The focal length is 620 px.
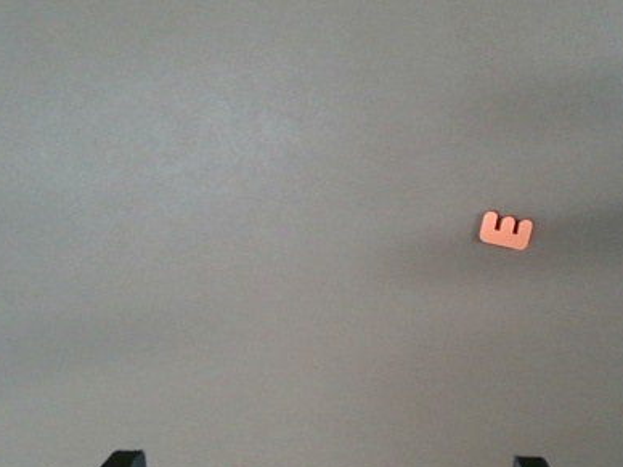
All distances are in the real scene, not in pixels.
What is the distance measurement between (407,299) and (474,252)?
5.6 cm

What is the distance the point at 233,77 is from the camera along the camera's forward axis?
0.416 m

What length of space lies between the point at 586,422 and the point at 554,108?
0.219m

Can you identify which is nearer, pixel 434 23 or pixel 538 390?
pixel 434 23

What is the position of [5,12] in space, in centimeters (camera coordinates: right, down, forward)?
(-20.1, -14.6, 43.3)

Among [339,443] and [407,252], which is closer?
[407,252]

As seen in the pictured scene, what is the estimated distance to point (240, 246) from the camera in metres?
0.435

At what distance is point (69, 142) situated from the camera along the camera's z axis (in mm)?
442

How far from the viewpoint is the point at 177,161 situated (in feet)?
1.417

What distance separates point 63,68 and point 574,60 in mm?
334

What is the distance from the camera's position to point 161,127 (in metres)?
0.430

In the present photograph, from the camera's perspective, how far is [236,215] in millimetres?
432

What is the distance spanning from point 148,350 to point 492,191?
0.267 meters

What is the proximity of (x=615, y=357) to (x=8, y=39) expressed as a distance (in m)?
0.463

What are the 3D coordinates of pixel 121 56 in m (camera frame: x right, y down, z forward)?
(-0.124, -0.116, 0.426)

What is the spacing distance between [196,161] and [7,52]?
0.146m

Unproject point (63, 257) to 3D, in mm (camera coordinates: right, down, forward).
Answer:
(-174, 17, 457)

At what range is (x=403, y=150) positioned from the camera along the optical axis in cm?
40.6

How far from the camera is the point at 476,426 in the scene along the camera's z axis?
1.411 ft

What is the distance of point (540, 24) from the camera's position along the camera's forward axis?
0.380m
